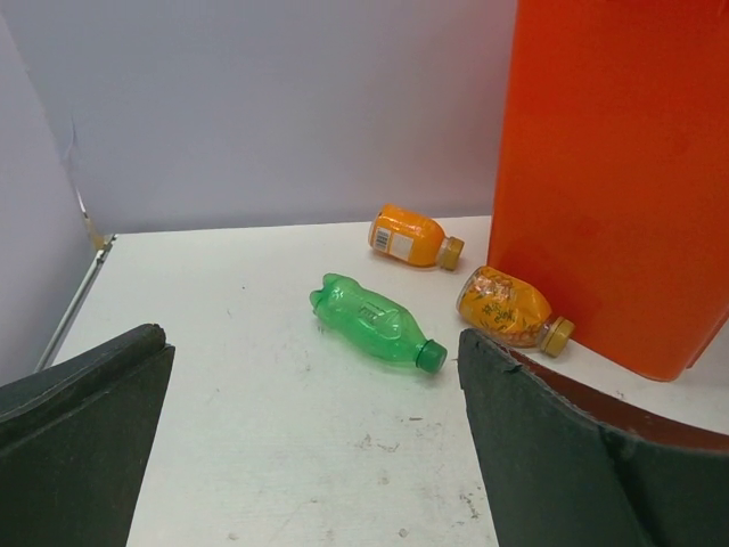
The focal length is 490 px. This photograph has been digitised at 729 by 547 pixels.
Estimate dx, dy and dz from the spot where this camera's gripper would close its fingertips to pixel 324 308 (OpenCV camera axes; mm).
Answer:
(-29, 19, 390)

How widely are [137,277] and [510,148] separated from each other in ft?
1.608

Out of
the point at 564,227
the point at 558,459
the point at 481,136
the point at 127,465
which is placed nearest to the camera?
the point at 558,459

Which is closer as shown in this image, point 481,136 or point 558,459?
point 558,459

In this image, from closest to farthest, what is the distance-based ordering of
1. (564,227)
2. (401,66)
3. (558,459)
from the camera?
(558,459) < (564,227) < (401,66)

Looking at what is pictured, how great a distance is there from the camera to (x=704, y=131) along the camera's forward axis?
14.76 inches

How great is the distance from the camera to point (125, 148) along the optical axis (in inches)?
25.63

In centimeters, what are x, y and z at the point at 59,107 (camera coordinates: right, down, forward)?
(-39.4, -21.5, 60.7)

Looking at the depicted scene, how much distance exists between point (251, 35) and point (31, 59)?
270 millimetres

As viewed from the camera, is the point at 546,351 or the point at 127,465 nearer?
the point at 127,465

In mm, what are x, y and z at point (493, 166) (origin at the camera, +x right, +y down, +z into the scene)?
(186, -154, 730)

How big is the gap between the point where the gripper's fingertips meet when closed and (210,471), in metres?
0.343

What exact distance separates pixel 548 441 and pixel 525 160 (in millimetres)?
447

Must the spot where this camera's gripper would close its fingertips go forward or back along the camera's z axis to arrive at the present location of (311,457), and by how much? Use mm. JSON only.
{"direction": "forward", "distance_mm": 292}

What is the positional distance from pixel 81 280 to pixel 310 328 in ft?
1.213

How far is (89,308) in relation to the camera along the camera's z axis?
59.3cm

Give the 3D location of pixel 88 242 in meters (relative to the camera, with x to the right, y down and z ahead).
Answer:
(-0.417, -0.047, 0.713)

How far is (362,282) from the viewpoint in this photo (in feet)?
2.084

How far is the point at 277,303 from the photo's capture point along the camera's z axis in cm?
60.3

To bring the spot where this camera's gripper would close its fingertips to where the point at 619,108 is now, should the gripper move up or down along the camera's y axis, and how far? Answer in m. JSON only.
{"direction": "up", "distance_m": 0.150}

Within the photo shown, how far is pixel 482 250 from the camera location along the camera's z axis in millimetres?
689

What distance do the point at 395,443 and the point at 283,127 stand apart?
1.414 feet

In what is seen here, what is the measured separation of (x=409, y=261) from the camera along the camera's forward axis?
650 millimetres

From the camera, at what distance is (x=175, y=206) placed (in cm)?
71.6

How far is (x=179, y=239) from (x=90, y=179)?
0.149m

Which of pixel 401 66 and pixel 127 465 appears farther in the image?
pixel 401 66

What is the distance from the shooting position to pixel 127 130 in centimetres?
63.7
